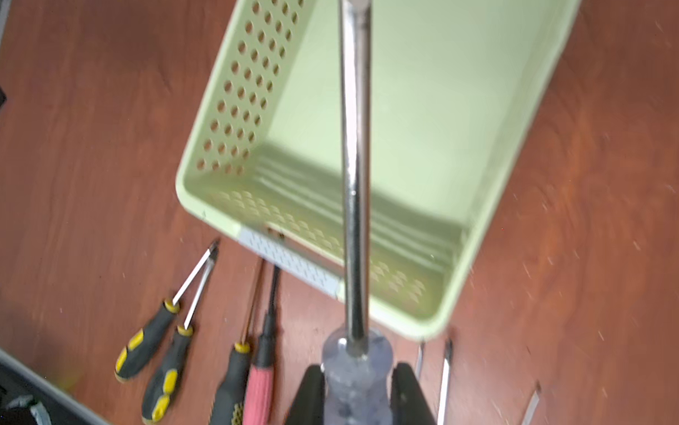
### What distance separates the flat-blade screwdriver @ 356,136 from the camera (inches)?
It's roughly 2.4 in from the lens.

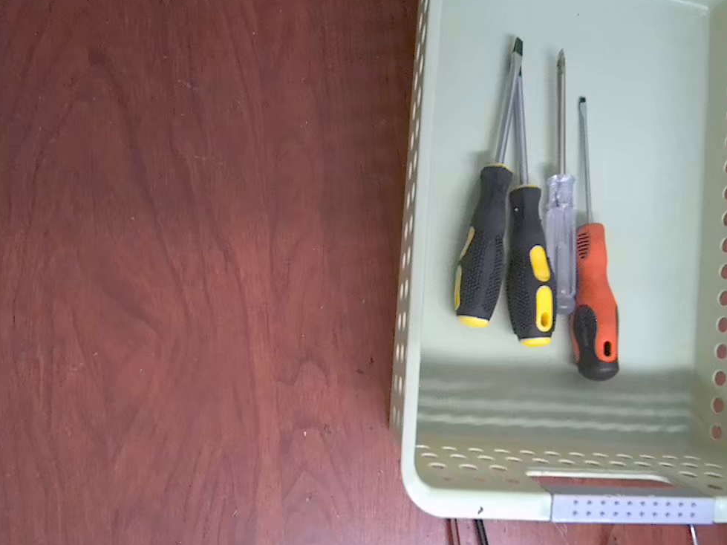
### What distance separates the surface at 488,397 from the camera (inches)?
It's roughly 11.1 in from the lens.

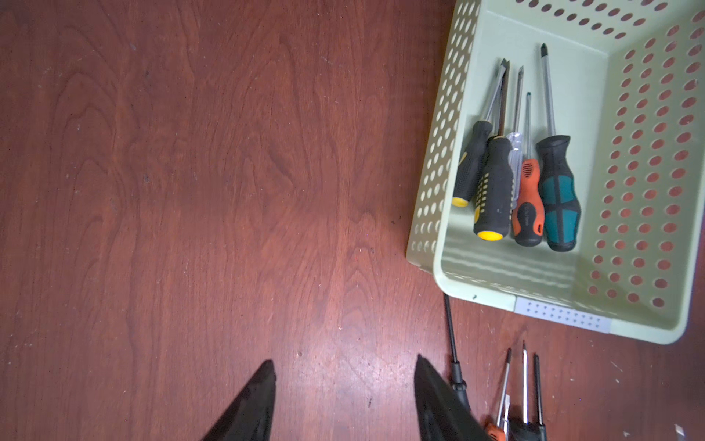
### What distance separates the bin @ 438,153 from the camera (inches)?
It's roughly 8.6 in from the lens.

